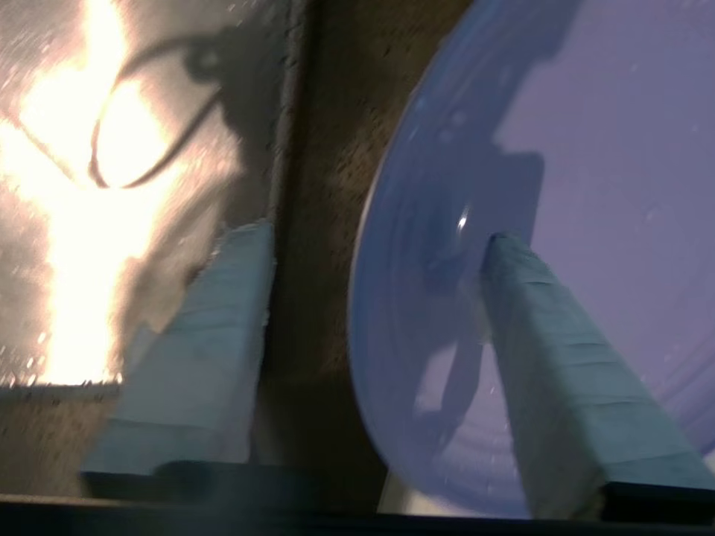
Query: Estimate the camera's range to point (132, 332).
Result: 35.4 centimeters
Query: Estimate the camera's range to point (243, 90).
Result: 32.6 centimeters
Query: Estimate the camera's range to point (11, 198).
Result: 30.0 centimeters
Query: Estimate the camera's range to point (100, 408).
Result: 34.7 centimeters
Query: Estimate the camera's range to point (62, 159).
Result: 30.3 centimeters
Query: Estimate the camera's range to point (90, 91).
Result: 29.5 centimeters
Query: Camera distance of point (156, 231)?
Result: 33.8 centimeters
